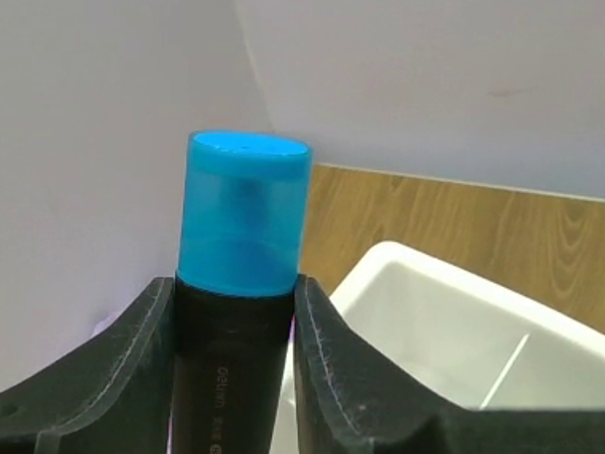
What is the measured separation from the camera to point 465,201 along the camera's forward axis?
0.60m

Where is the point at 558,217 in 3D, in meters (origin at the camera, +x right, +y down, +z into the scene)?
(0.227, -0.009, 0.569)

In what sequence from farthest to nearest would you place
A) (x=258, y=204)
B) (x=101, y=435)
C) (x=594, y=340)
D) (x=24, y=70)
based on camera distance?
(x=24, y=70), (x=594, y=340), (x=258, y=204), (x=101, y=435)

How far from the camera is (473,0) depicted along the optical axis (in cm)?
53.5

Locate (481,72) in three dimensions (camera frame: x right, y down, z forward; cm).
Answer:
(16.4, -14.2, 58.0)

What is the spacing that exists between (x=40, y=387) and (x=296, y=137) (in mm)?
660

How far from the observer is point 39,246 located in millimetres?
440

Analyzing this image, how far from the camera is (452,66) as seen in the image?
0.59 meters

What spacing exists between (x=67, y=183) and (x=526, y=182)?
0.44 metres

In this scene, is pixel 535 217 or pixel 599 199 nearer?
pixel 535 217

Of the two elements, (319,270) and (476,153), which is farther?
(476,153)

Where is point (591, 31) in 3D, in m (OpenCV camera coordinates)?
(0.236, -0.160, 0.519)

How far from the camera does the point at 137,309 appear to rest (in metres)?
0.12

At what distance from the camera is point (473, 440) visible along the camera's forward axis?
33mm

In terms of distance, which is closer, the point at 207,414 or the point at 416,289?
the point at 207,414

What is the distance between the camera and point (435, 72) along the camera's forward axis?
0.60 metres

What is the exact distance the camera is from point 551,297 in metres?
0.51

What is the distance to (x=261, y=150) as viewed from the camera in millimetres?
124

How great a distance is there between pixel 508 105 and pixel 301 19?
214mm

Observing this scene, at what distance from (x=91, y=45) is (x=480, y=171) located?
1.308 feet

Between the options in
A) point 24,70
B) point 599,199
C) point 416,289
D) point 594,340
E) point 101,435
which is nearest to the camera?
point 101,435

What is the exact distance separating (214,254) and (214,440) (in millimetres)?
43

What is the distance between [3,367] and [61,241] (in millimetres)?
98
